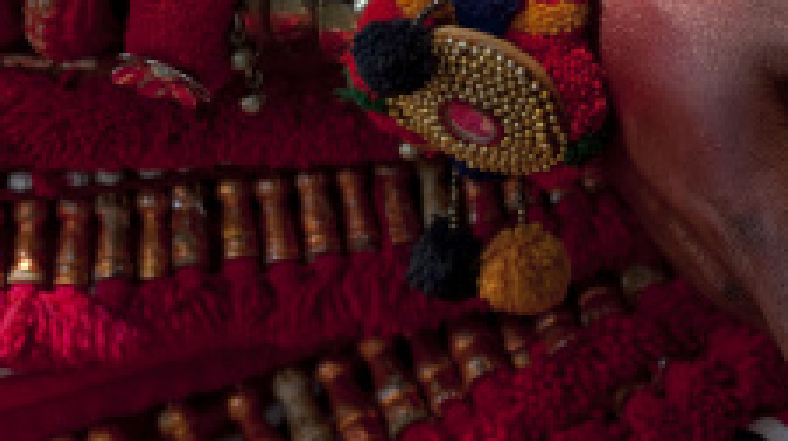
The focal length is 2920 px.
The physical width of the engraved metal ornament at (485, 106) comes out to 42 mm.
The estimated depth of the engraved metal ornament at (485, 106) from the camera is 807 mm.
